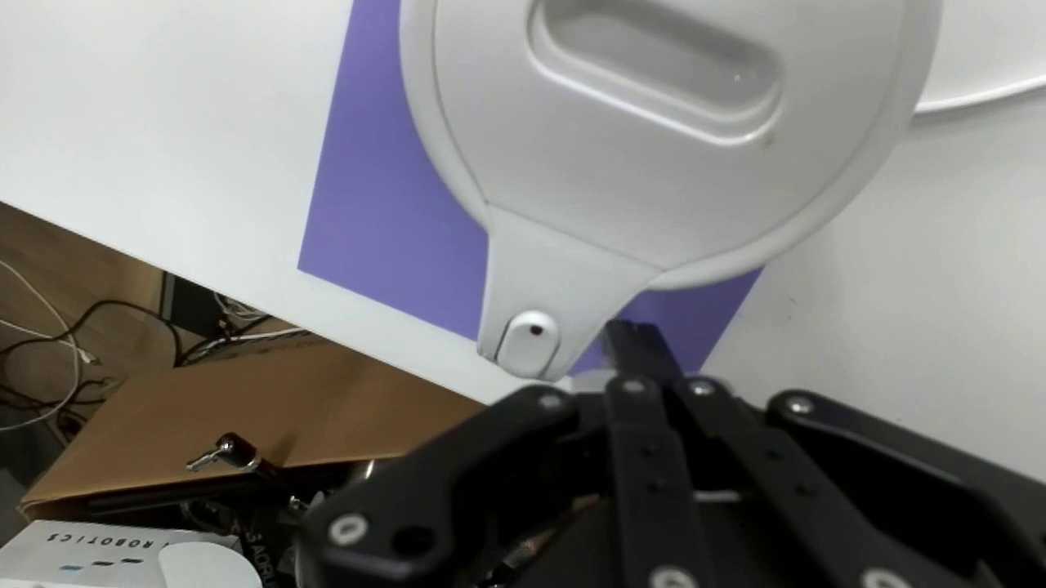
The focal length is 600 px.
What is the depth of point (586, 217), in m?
0.16
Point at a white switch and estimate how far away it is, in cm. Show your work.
Position in the image: (528, 345)
Endpoints: (505, 332), (552, 355)
Span in the image = √((552 − 505)² + (355 − 332)²) = 52 px
Physical span ≈ 1.7 cm
Depth = focal length × physical span ÷ span in the image = 600 × 1.7 ÷ 52 = 19.6 cm
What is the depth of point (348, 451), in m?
0.77
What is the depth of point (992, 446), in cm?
36.6
